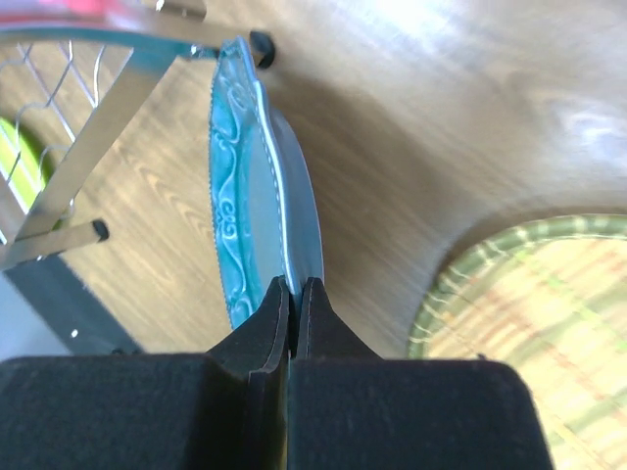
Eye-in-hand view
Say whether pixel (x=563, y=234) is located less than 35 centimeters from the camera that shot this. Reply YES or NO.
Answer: YES
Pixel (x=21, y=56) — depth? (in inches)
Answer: The camera is 15 inches from pixel (x=21, y=56).
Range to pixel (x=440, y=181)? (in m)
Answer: Estimated at 0.22 meters.
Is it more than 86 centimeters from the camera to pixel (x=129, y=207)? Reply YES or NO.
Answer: NO
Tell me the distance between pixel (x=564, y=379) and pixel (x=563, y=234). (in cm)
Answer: Just about 8 centimeters.
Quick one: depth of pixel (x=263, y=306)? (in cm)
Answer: It's about 11 centimeters away.
